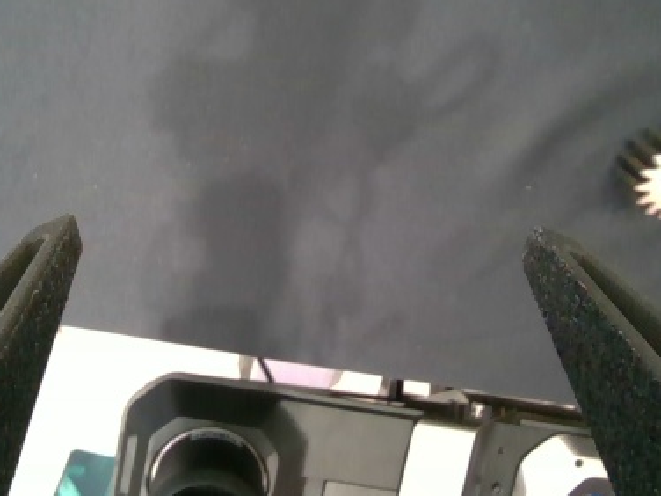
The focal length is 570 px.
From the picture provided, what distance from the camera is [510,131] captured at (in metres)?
0.308

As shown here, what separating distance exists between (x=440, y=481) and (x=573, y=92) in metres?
0.324

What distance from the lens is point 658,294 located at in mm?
369

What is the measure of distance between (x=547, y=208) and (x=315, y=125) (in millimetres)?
138

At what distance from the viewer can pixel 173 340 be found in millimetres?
366

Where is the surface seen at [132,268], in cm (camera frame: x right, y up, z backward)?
(-12.1, -1.2, -33.5)

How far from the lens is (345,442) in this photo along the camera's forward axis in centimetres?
45.9

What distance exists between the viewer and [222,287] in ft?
1.139

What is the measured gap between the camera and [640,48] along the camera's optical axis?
0.292m

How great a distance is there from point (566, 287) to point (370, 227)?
221mm

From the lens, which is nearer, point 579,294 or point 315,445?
point 579,294

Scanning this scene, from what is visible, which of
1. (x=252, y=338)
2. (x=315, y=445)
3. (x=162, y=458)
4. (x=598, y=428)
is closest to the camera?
(x=598, y=428)

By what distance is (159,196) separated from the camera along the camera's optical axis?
0.312 m

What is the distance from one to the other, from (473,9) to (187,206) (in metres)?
0.175

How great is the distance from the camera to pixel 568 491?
0.512 meters

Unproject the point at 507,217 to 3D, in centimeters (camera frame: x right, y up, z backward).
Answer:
(9.7, 1.7, -33.5)

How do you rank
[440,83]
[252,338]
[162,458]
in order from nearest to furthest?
[440,83], [252,338], [162,458]

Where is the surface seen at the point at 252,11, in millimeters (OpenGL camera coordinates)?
(-37, 111, -267)

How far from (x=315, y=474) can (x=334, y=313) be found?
17.2cm

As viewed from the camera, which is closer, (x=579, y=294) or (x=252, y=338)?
(x=579, y=294)

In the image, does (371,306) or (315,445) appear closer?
(371,306)

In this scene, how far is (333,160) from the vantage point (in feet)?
1.016

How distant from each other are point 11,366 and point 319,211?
0.249 m
